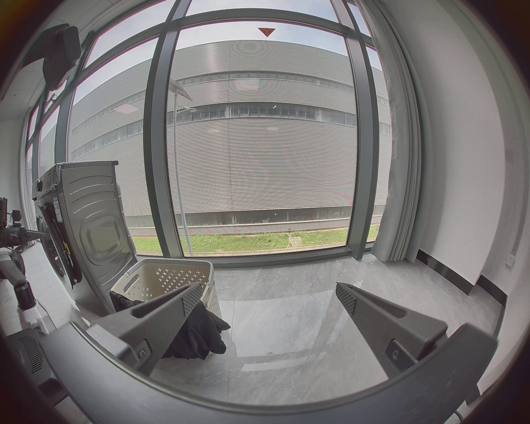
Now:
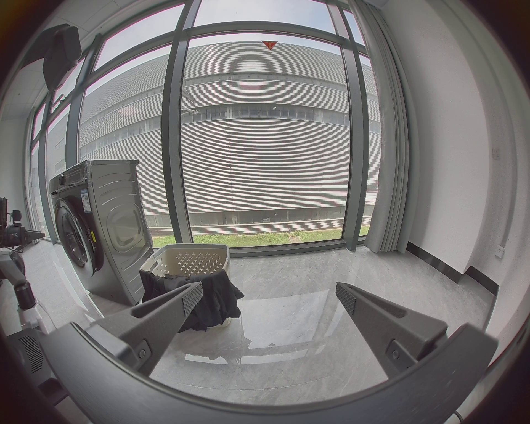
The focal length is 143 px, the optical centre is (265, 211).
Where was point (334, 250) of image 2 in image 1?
[338, 259]
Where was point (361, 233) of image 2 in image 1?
[369, 238]
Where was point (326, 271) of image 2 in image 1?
[329, 285]
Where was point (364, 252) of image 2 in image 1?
[371, 261]
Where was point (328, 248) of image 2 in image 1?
[332, 256]
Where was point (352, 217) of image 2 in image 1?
[359, 221]
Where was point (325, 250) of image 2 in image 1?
[328, 259]
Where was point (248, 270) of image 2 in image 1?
[242, 283]
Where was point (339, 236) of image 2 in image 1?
[342, 240]
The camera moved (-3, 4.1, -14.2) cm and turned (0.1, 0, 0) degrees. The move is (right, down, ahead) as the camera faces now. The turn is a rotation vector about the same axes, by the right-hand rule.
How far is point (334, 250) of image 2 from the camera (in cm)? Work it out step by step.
Same point in image 1: (338, 259)
Lens distortion: too large to triangulate
Depth ≈ 122.1 cm
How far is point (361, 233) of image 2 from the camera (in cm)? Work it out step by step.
Same point in image 1: (369, 238)
Lens distortion: too large to triangulate
Depth ≈ 125.9 cm
